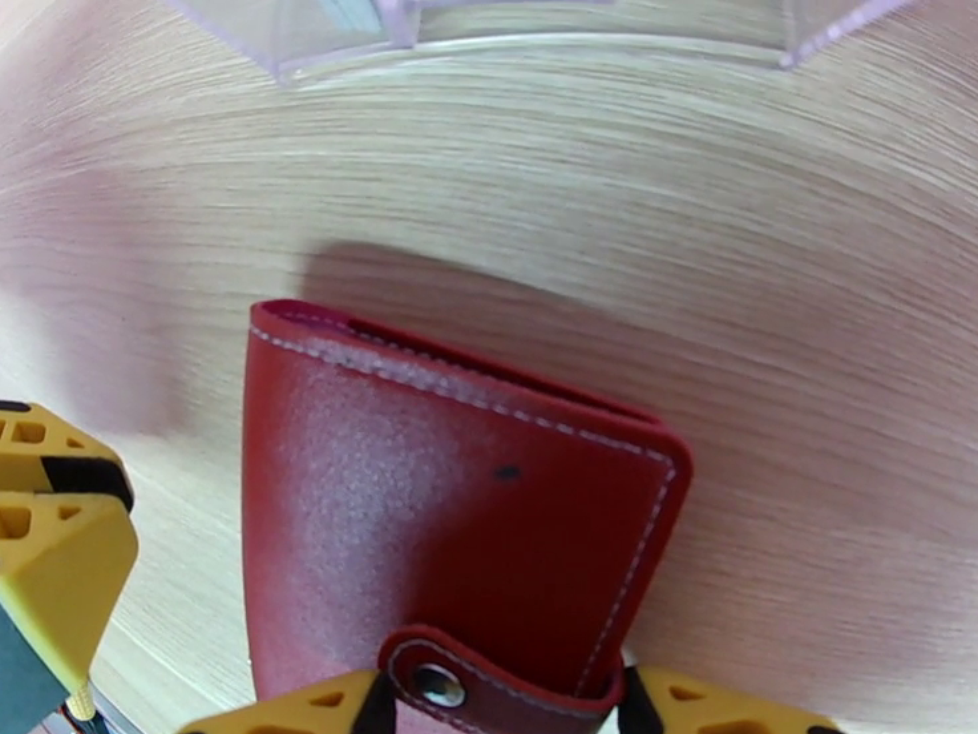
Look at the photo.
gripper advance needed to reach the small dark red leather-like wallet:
7 mm
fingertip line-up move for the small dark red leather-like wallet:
8 mm to the left, then 35 mm up
